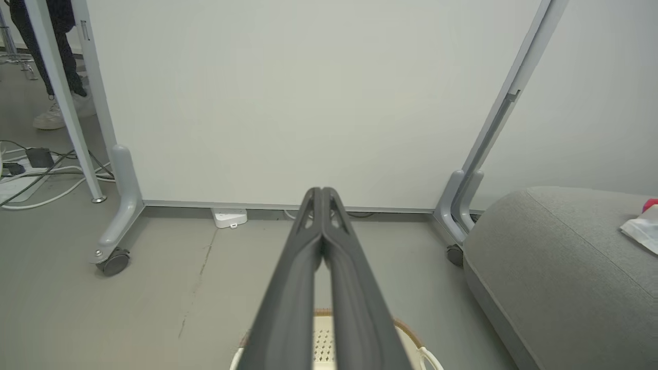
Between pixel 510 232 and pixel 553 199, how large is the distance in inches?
4.24

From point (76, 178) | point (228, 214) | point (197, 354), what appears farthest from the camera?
point (76, 178)

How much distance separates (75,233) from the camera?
0.644 metres

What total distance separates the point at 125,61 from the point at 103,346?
562 millimetres

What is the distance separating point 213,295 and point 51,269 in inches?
15.15

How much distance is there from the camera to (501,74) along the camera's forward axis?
64.3 centimetres

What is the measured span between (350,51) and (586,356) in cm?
68.5

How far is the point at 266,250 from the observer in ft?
2.320

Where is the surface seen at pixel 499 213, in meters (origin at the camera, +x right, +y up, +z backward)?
(0.392, -0.083, -0.570)

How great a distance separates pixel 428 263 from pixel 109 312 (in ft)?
2.631

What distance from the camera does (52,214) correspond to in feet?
2.236

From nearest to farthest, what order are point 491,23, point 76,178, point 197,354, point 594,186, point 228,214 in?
point 197,354 < point 491,23 < point 228,214 < point 76,178 < point 594,186

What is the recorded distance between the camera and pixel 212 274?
61.6cm

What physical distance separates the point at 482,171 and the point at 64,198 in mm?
1324

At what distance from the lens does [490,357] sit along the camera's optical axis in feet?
1.784

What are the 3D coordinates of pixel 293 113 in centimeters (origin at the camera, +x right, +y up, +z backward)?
(-8.3, 15.5, -61.8)

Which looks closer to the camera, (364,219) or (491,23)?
(491,23)

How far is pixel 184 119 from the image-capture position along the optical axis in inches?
23.11

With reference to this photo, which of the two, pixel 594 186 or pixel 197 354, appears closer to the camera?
pixel 197 354

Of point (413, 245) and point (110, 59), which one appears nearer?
point (110, 59)

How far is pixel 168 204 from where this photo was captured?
0.702m

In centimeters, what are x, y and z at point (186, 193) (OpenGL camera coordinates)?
(-38.8, -4.6, -69.1)

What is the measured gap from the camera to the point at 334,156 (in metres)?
0.700
